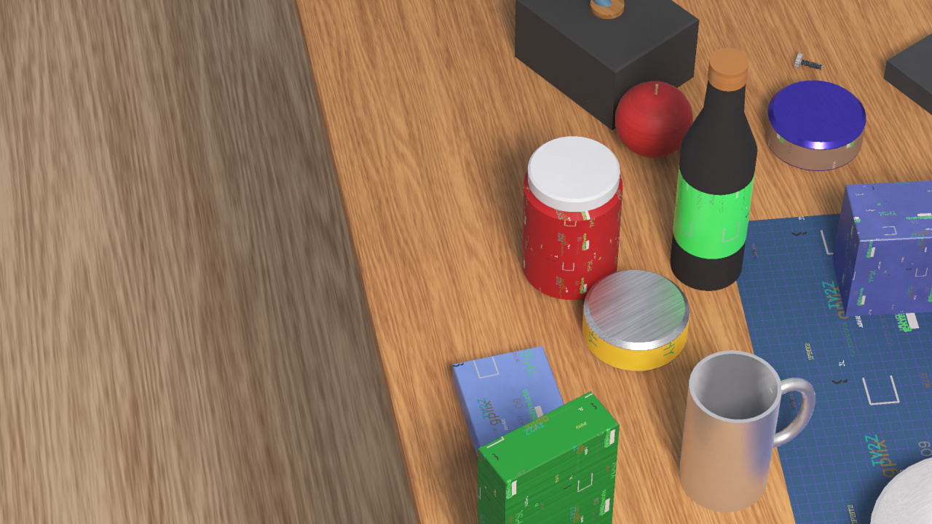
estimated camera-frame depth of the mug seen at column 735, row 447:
1.6 m
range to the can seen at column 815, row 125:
1.9 m
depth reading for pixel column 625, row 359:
1.8 m
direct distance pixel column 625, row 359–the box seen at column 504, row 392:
0.1 m
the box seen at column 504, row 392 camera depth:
1.7 m
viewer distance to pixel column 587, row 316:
1.8 m
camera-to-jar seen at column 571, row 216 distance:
1.8 m
